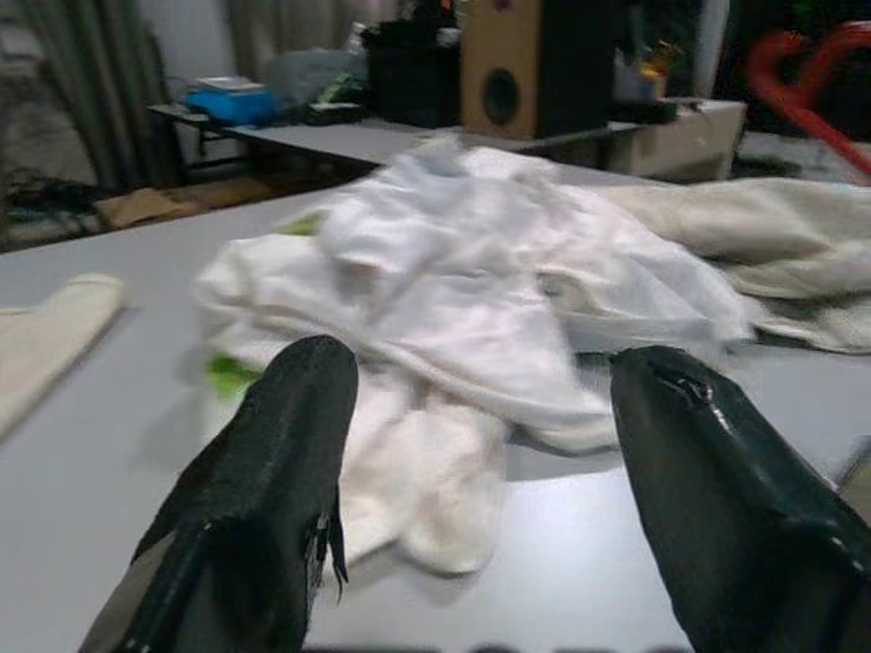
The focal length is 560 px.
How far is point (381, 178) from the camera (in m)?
0.362
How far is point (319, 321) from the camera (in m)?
0.313
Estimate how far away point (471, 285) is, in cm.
36.4
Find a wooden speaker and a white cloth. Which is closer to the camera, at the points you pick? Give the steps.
Wooden speaker: at (536, 55), depth ~ 103.6 cm
White cloth: at (464, 271), depth ~ 36.5 cm
Depths: 36.5 < 103.6
Closer to the camera: white cloth
